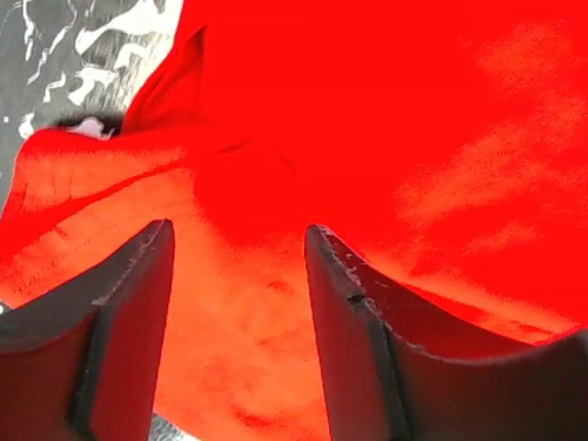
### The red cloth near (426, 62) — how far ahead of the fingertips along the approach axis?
about 2.6 in

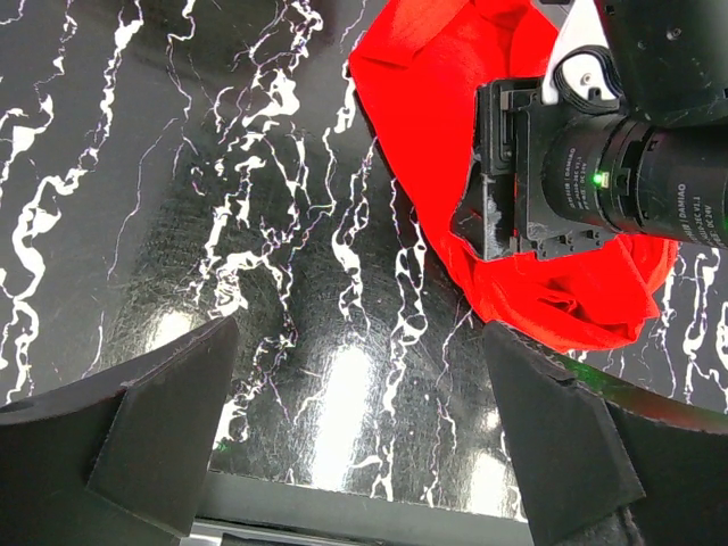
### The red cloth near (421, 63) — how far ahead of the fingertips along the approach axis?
about 11.6 in

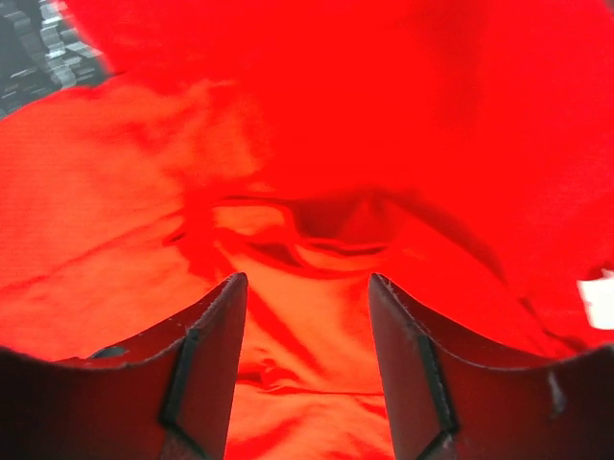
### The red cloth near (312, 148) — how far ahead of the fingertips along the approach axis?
about 3.6 in

